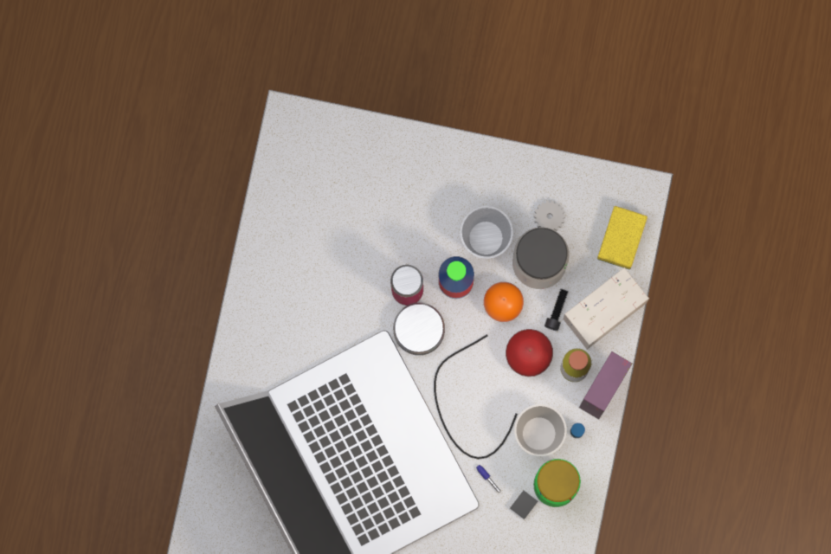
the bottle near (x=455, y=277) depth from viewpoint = 5.4m.
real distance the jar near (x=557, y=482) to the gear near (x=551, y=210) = 0.5m.
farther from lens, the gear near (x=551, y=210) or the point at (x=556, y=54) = The point at (x=556, y=54).
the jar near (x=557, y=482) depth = 5.4m.
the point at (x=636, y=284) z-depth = 5.4m.
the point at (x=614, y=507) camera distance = 6.3m.
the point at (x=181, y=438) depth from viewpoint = 6.3m.
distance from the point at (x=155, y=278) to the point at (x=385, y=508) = 1.0m.
